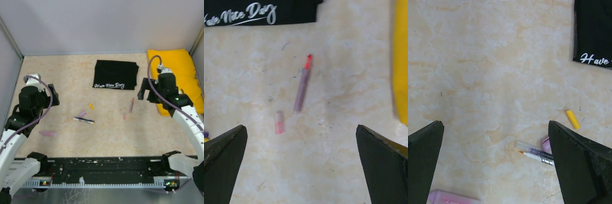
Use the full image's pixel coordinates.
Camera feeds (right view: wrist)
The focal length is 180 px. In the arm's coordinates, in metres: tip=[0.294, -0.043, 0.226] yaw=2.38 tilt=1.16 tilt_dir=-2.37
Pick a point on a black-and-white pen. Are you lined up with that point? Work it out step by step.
Black-and-white pen: at (537, 157)
Going straight down, the gripper lands at: (485, 144)
Error right in the image: about 0.099 m
Error up in the image: about -0.024 m
Image right, in the arm's axes = (cos(yaw), sin(yaw)) = (cos(2.38), sin(2.38)) = (-0.724, 0.690)
Image up, in the arm's axes = (-sin(yaw), cos(yaw)) = (-0.690, -0.724)
Move = error right * image right + error up * image up = 0.099 * (-0.724, 0.690) + (-0.024) * (-0.690, -0.724) = (-0.055, 0.086) m
New position = tip + move = (0.294, -0.043) + (-0.055, 0.086) = (0.239, 0.043) m
Length of the move = sqrt((-0.055)^2 + 0.086^2) = 0.102 m
Lined up (within 0.02 m)? 0.102 >= 0.02, so no
